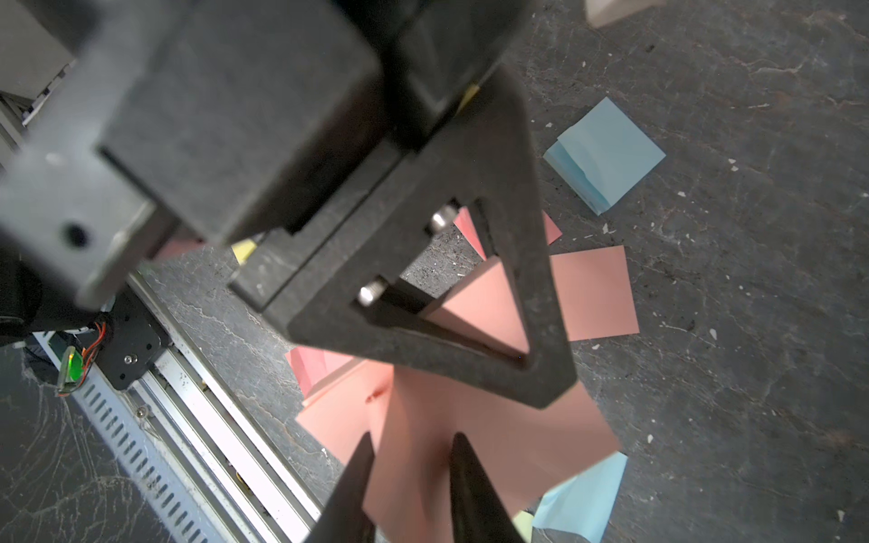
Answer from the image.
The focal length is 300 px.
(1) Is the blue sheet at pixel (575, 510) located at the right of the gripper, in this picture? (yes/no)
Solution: yes
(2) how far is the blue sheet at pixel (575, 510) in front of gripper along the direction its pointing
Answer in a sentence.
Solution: In the pointing direction, the distance still to close between the jaws and the blue sheet at pixel (575, 510) is 0.092 m.
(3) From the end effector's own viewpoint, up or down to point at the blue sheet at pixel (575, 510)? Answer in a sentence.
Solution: Aiming the end effector at the blue sheet at pixel (575, 510) requires, in the camera image, a move down.
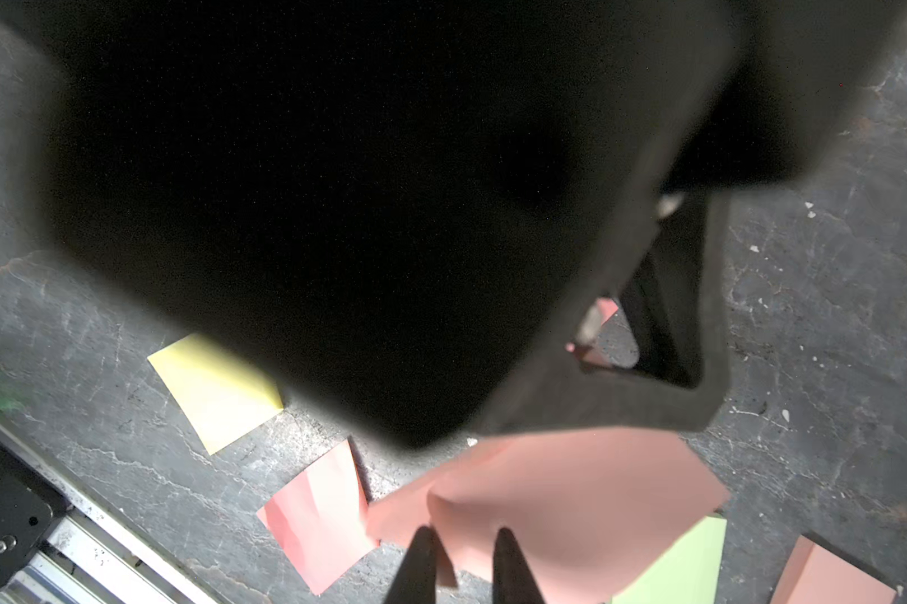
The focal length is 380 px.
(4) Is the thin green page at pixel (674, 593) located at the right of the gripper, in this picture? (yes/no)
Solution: yes
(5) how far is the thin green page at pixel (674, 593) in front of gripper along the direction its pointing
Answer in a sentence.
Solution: In the pointing direction, the distance still to close between the jaws and the thin green page at pixel (674, 593) is 0.109 m.
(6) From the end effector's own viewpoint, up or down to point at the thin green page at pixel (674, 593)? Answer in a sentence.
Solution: Aiming the end effector at the thin green page at pixel (674, 593) requires, in the camera image, a move down.
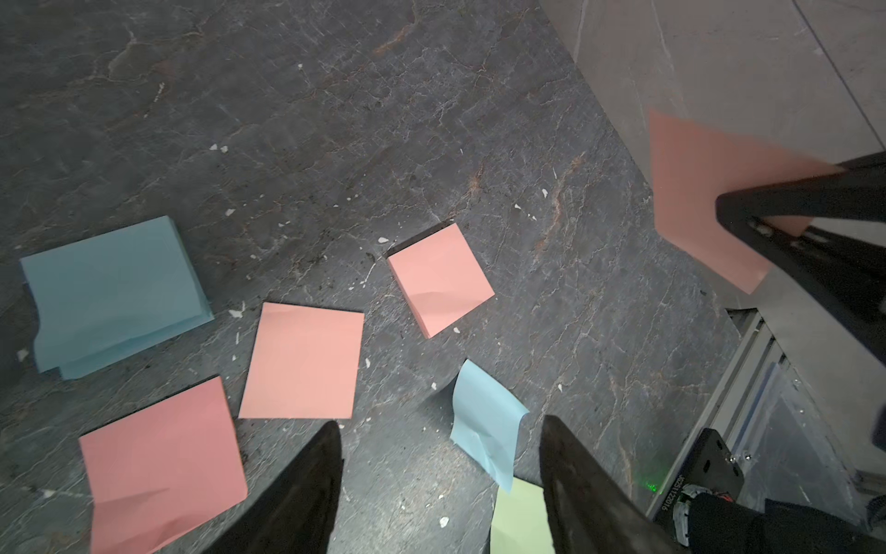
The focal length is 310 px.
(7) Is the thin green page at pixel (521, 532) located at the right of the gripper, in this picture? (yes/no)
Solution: yes
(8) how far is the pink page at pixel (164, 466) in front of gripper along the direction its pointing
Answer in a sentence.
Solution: In the pointing direction, the distance still to close between the jaws and the pink page at pixel (164, 466) is 0.058 m.
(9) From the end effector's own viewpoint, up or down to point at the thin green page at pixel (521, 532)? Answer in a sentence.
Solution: Aiming the end effector at the thin green page at pixel (521, 532) requires, in the camera image, a move down.
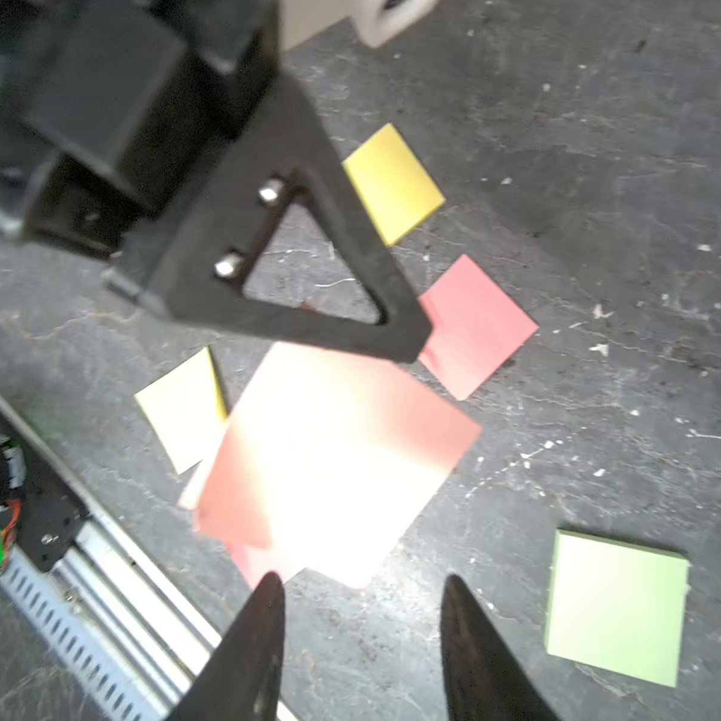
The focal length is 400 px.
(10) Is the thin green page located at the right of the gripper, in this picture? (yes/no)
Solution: yes
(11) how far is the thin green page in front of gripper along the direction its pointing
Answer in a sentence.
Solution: In the pointing direction, the distance still to close between the jaws and the thin green page is 0.119 m.
